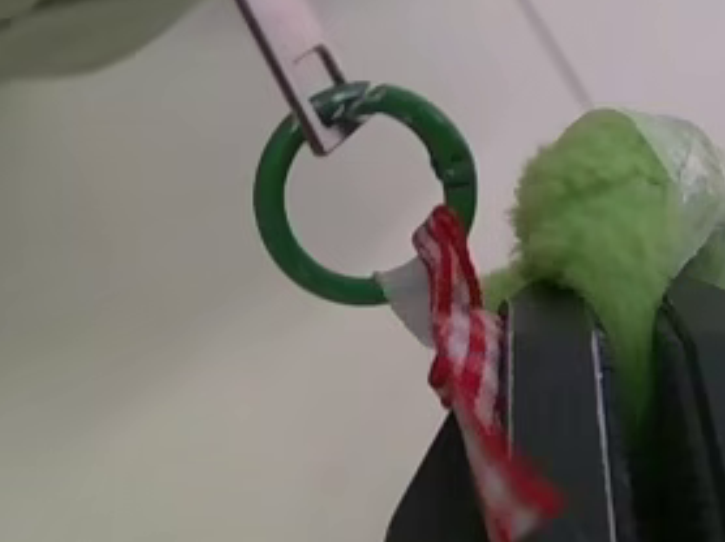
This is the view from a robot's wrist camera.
(1) I want to know how far the red-checked ribbon at [473, 386] is from the spot at [715, 162]. Use m. No need to be exact. Number only.
Solution: 0.04
(2) what is distance of the red-checked ribbon at [473, 386] to the camera
Use m. No need to be exact. Number only.
Solution: 0.07
(3) How far is the spot at [593, 201] from the spot at [486, 32]? Use m. No need to be exact. Number only.
Solution: 0.21
